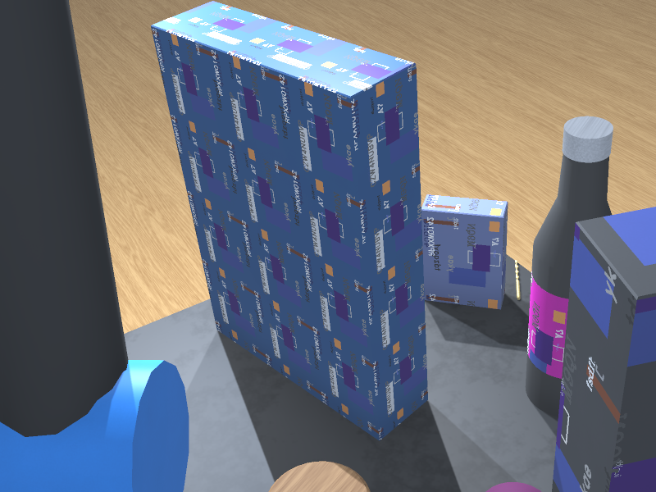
Query: What is the true 3D distance from the point at (444, 149) to the box seen at (464, 250)?
A) 511.8 centimetres
B) 150.6 centimetres
C) 81.7 centimetres
D) 277.6 centimetres
Result: B
Query: What's the length of the vector from the point at (394, 317) to the point at (203, 198)?
A) 18.2 centimetres
B) 11.1 centimetres
C) 29.8 centimetres
Result: A
Query: How far from the camera would you say the point at (237, 421) is?
A) 530.9 centimetres
B) 135.9 centimetres
C) 68.7 centimetres
D) 268.6 centimetres
Result: C
Query: If you stretched a string from the point at (425, 225) straight to the point at (473, 230), how long would it be?
A) 6.6 centimetres
B) 10.7 centimetres
C) 4.1 centimetres
Result: C
Query: Compute the depth of the point at (425, 225) in camera coordinates.
A) 43.9 centimetres
B) 73.8 centimetres
Result: B
Query: Could you work out the distance between the point at (237, 421) and the point at (128, 461)?
A) 17.0 centimetres
B) 5.4 centimetres
C) 9.6 centimetres
D) 30.2 centimetres
Result: D
Query: Camera-to-box seen at (464, 250) range?
A) 155.6 centimetres
B) 74.1 centimetres
Result: B
